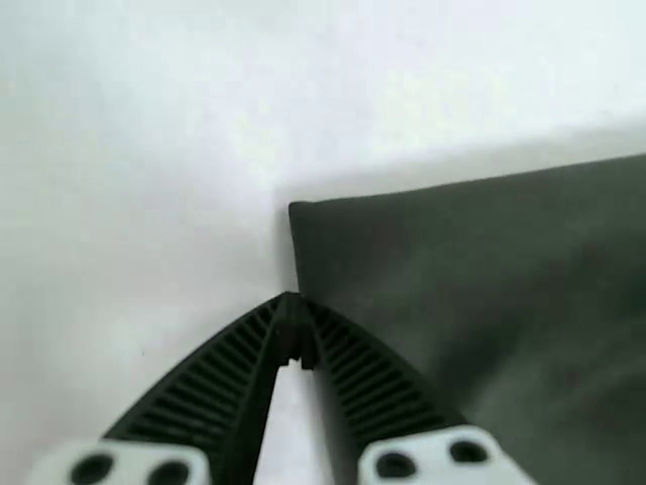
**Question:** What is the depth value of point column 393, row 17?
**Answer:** 12.2 centimeters

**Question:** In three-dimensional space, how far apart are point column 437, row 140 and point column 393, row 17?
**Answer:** 3.5 centimeters

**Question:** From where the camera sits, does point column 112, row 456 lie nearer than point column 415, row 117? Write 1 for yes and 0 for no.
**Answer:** 1

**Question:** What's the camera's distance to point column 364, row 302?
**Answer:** 13.6 centimeters

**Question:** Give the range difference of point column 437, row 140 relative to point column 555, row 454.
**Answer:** -2.1 centimeters

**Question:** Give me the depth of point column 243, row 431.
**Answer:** 8.8 centimeters

